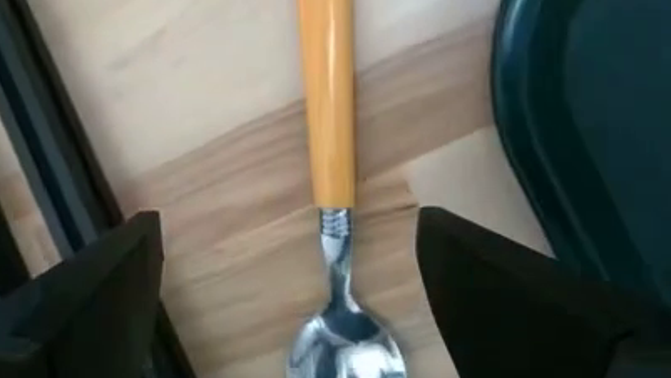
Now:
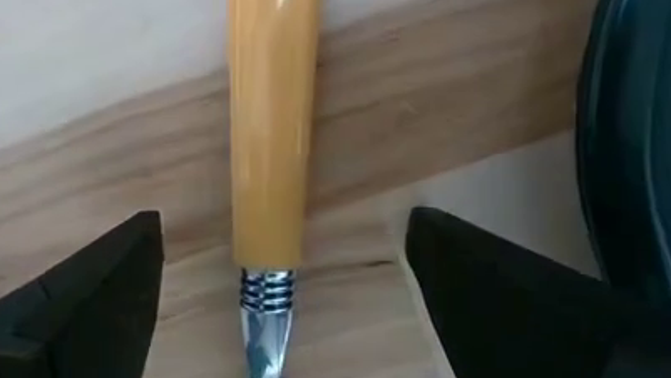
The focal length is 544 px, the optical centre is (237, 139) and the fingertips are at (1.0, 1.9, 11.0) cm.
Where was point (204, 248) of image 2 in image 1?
[298, 206]
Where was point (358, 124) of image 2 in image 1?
[385, 122]
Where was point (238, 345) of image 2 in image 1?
[322, 266]
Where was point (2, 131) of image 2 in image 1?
[178, 146]
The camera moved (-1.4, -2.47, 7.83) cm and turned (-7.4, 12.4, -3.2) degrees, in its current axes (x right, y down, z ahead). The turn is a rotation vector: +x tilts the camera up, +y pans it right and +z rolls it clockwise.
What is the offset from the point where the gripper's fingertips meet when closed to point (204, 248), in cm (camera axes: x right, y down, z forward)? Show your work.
Same point in image 1: (298, 206)
Lens distortion: small
Corrected for the turn = (298, 206) rotated by (7.4, -12.4, 3.2) degrees = (178, 135)
Parallax in y = 135 - 248 = -113 px
Pixels from centre = 135 - 139 = -4 px
Depth = (focal length * move down - pixels from centre * move ahead) / parallax = (544 * (-2.47) - (-4) * 7.83) / (-113) = (-1343.68 - (-31.32)) / (-113) = -1312.36 / (-113) = 11.6 cm
Right of the camera = (x - centre x) * depth / focal length = (204 - 237) * 11.6 / 544 = -0.7 cm
Down from the camera = (y - centre y) * depth / focal length = (248 - 139) * 11.6 / 544 = 2.3 cm
Offset = (right, down, depth) - fingertips = (-0.7, 2.3, 11.6) - (1.0, 1.9, 11.0) = (-1.7, 0.4, 0.6) cm
Between the fingers? yes
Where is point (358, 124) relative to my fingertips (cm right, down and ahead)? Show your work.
Same point in image 1: (385, 122)
Lens distortion: small
Corrected for the turn = (385, 122) rotated by (7.4, -12.4, 3.2) degrees = (267, 57)
Parallax in x = 267 - 358 = -91 px
Pixels from centre = 267 - 237 = 30 px
Depth = (focal length * move right - pixels from centre * move ahead) / parallax = (544 * (-1.4) - 30 * 7.83) / (-91) = (-761.6 - 234.9) / (-91) = -996.5 / (-91) = 11.0 cm
Right of the camera = (x - centre x) * depth / focal length = (358 - 237) * 11.0 / 544 = 2.4 cm
Down from the camera = (y - centre y) * depth / focal length = (124 - 139) * 11.0 / 544 = -0.3 cm
Offset = (right, down, depth) - fingertips = (2.4, -0.3, 11.0) - (1.0, 1.9, 11.0) = (1.4, -2.2, 0.0) cm
Between the fingers? no
